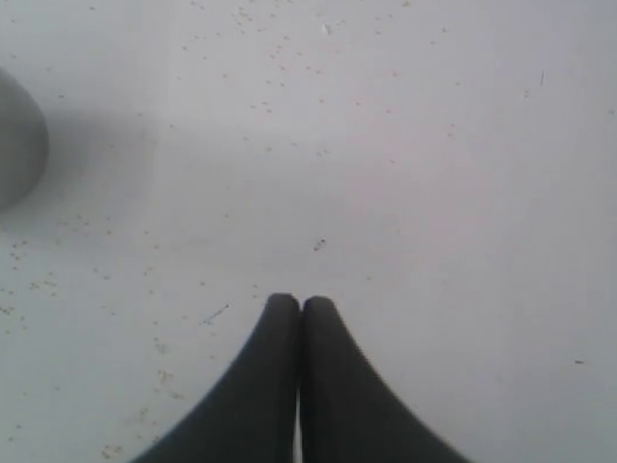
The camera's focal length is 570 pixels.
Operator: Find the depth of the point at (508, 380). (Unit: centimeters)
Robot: 30.0
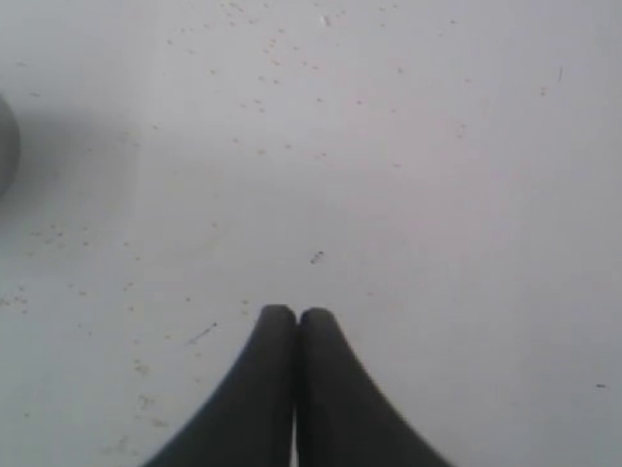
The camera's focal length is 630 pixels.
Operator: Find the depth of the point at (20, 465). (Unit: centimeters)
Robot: 28.2
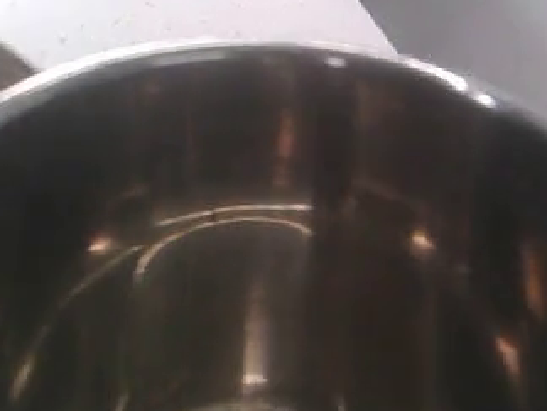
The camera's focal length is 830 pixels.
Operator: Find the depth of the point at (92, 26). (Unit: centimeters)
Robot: 60.7
